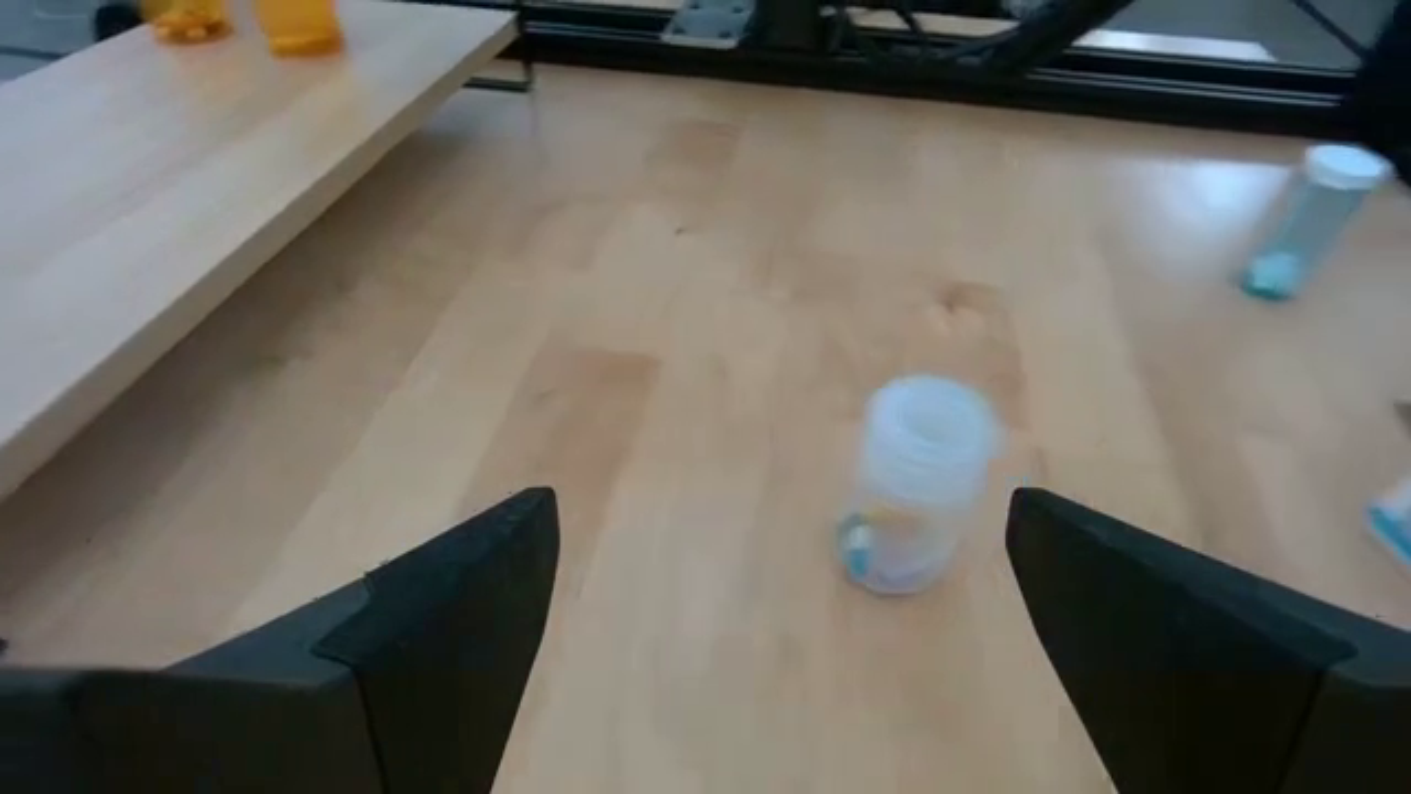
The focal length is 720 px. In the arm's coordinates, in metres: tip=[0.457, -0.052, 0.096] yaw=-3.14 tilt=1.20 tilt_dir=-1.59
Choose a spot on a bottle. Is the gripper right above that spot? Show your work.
Bottle: pixel (933, 433)
Where the gripper would land: (732, 780)
Offset right in the image ≈ 0.046 m
Offset up in the image ≈ 0.058 m
Image right, in the arm's axes = (cos(yaw), sin(yaw)) = (cos(-3.14), sin(-3.14)) = (-1.000, -0.002)
Image up, in the arm's axes = (-sin(yaw), cos(yaw)) = (0.002, -1.000)
Move = offset right × image right + offset up × image up = 0.046 × (-1.000, -0.002) + 0.058 × (0.002, -1.000) = (-0.046, -0.058) m
New position = tip + move = (0.457, -0.052) + (-0.046, -0.058) = (0.411, -0.110) m
Distance to move = √((-0.046)² + (-0.058)²) = 0.074 m
Lined up (within 0.02 m)? 0.074 ≥ 0.02, so no
